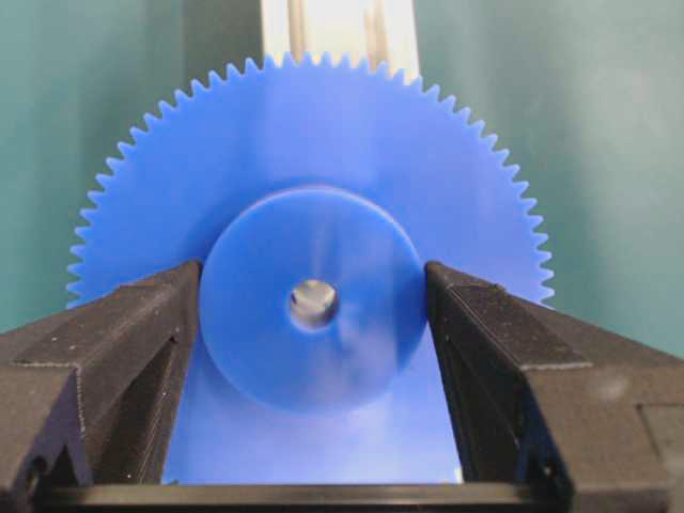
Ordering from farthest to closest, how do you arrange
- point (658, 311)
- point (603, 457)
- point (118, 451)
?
point (658, 311) → point (118, 451) → point (603, 457)

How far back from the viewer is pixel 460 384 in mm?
138

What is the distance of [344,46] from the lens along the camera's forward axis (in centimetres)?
26.1

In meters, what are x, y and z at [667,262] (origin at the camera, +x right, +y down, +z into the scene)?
(0.115, 0.004, 0.231)

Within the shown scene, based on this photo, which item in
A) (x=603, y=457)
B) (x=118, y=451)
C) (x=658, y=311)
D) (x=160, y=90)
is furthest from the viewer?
(x=160, y=90)

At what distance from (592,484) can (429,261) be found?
0.283 feet

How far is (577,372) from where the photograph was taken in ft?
0.31

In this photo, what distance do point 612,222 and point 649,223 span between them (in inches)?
0.47

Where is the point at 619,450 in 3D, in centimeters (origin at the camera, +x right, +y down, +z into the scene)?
(3.8, 2.6, 8.9)

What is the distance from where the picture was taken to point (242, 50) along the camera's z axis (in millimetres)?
289

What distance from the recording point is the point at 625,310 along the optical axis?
22.8cm

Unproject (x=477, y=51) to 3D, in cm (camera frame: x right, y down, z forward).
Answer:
(5.8, -7.9, 26.8)

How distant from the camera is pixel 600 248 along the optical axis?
0.24 meters

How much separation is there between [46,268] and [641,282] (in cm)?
22.4

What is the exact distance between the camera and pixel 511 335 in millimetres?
112

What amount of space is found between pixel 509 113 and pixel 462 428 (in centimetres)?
15.5

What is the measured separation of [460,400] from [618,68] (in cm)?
17.1

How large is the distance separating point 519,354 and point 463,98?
178 millimetres

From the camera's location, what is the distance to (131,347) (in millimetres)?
119

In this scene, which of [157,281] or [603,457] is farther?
[157,281]

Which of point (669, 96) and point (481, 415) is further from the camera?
point (669, 96)

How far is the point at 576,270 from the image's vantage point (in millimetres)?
235

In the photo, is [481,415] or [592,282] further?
[592,282]
